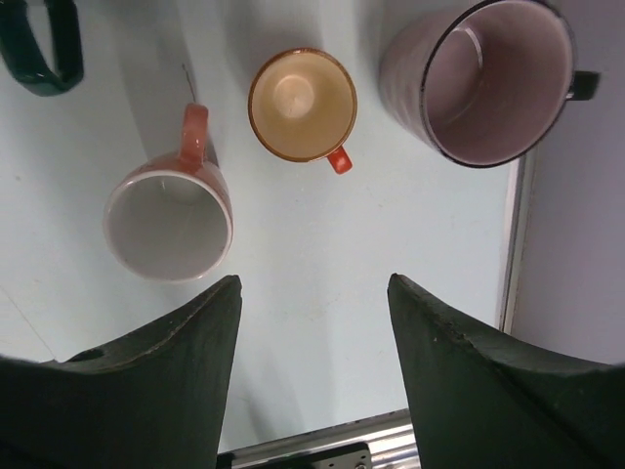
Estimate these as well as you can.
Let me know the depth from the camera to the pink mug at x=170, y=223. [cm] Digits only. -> 25.9
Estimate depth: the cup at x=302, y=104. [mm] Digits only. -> 271
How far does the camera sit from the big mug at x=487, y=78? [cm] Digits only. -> 27.1
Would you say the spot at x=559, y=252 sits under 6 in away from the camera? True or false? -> false
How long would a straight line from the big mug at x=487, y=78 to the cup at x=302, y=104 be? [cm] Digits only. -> 13.4
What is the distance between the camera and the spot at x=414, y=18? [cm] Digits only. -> 25.9
